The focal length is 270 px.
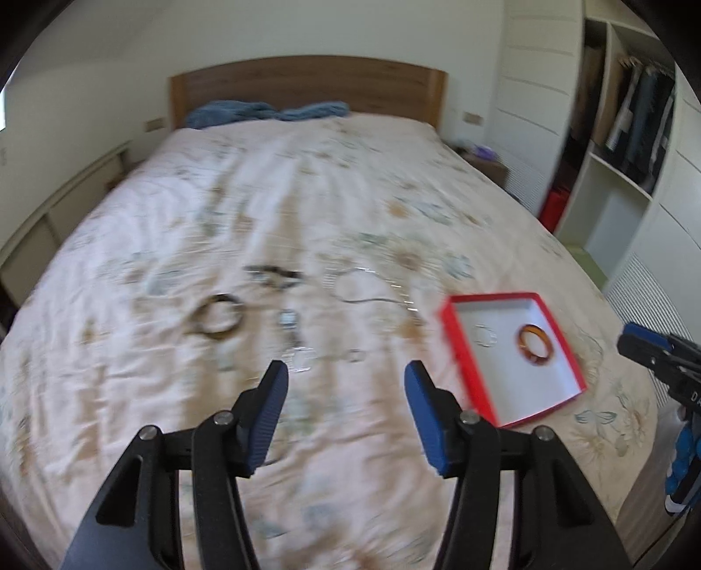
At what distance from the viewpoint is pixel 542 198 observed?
1.31 metres

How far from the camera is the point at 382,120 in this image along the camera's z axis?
1.24 meters

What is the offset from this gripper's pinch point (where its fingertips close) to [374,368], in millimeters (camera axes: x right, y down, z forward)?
(35, 59, 203)

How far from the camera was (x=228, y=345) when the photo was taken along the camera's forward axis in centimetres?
33.1

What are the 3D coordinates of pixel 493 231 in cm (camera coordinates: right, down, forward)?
(36.6, -16.1, 59.2)

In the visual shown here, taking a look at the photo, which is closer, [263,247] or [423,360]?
[423,360]

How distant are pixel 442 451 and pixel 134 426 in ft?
1.16

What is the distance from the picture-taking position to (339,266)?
46.4 cm

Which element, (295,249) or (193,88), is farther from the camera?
(193,88)

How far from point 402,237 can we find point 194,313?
41.2 cm

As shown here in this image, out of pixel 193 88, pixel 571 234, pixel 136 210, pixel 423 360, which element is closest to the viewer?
pixel 423 360

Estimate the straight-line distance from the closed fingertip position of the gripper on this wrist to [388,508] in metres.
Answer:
0.19

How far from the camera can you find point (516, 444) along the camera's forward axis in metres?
0.06

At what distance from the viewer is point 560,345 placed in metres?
0.34

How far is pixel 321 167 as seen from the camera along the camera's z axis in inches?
31.58

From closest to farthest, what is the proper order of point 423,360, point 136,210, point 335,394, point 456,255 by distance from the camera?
1. point 335,394
2. point 423,360
3. point 456,255
4. point 136,210

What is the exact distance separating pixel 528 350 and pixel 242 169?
92.4 cm

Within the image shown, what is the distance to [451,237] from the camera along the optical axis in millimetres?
550

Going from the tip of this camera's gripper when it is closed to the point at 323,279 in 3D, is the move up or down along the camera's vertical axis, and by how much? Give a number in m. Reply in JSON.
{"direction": "up", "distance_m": 0.060}

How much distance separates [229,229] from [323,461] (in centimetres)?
48.1

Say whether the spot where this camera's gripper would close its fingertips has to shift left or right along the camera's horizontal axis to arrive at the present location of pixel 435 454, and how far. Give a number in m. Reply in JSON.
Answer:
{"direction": "right", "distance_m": 0.027}

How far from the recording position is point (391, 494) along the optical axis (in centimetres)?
21.4

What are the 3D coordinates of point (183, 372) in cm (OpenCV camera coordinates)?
(-20.4, 9.7, 28.2)

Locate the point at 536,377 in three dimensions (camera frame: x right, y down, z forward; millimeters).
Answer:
(295, 127, 329)

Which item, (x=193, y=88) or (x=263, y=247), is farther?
(x=193, y=88)

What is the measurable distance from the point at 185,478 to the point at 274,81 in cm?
186.4

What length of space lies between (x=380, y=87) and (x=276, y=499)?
1.96 m
